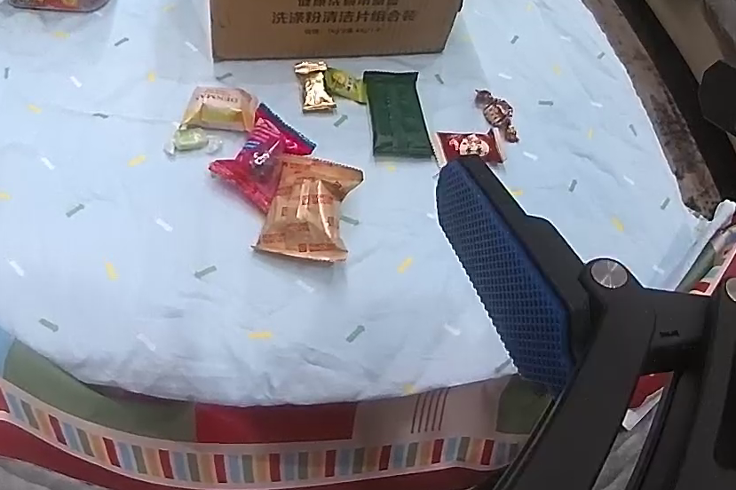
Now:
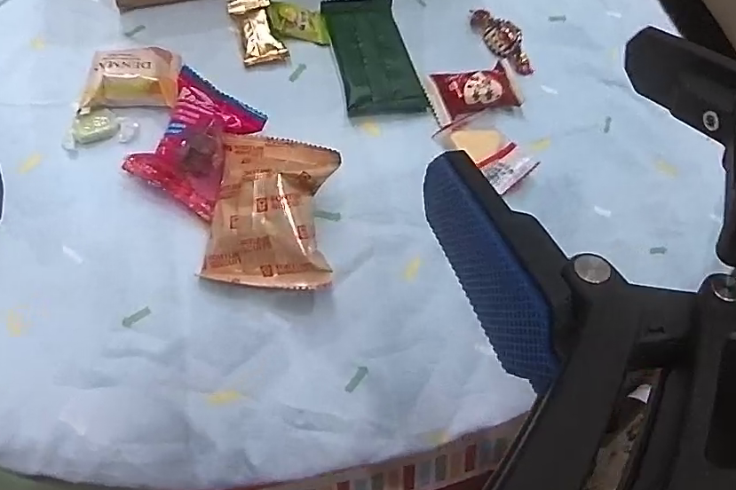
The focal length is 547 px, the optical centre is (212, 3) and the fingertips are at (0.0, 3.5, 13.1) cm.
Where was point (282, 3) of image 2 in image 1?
[336, 70]
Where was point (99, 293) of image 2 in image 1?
[180, 253]
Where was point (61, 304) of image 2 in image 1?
[149, 258]
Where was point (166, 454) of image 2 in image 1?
[212, 371]
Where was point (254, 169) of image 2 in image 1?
[303, 177]
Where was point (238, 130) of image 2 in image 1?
[294, 152]
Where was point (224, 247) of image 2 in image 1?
[274, 228]
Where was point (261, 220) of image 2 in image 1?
[304, 210]
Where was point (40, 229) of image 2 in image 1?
[140, 206]
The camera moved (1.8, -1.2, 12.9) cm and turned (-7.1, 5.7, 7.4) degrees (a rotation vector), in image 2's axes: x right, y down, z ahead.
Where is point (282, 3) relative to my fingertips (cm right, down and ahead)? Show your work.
Same point in image 1: (336, 70)
Lens distortion: too large to triangulate
Depth ≈ 36.1 cm
Right of the camera = (x − centre x) × depth ÷ focal length = (282 − 212) × 36.1 ÷ 547 = 4.6 cm
Down from the camera = (y − centre y) × depth ÷ focal length = (3 − 3) × 36.1 ÷ 547 = 0.0 cm
Offset = (right, down, depth) − fingertips = (4.6, 0.0, 36.1) − (0.0, 3.5, 13.1) = (4.6, -3.5, 23.0) cm
Between the fingers? no
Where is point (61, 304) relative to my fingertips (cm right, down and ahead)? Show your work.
Same point in image 1: (149, 258)
Lens distortion: too large to triangulate
Depth ≈ 24.4 cm
Right of the camera ≈ -7.8 cm
Down from the camera ≈ 15.5 cm
Offset = (right, down, depth) − fingertips = (-7.8, 15.5, 24.4) − (0.0, 3.5, 13.1) = (-7.8, 12.0, 11.3) cm
Between the fingers? no
